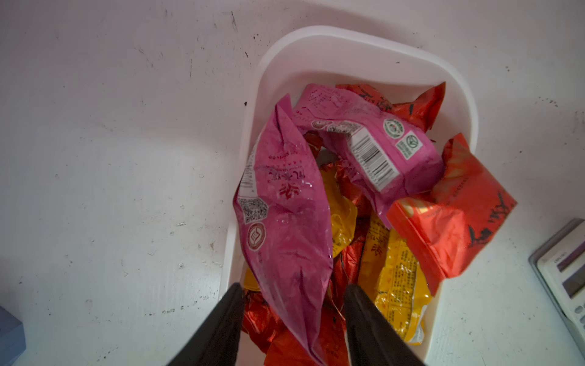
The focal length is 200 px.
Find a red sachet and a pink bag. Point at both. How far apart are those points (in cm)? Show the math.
Red sachet: pixel (448, 223), depth ≈ 10.7 cm
Pink bag: pixel (281, 205), depth ≈ 10.7 cm
Gap across the image ≈ 8.8 cm
Depth gap = 10.7 - 10.7 = 0.0 cm
Total distance = √(gap across the image² + depth gap²) = √(8.8² + 0.0²) = 8.8 cm
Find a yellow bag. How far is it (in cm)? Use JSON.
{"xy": [403, 298], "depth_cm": 13.7}
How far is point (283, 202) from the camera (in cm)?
10.6
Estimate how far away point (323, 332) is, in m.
0.143
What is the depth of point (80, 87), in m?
0.181
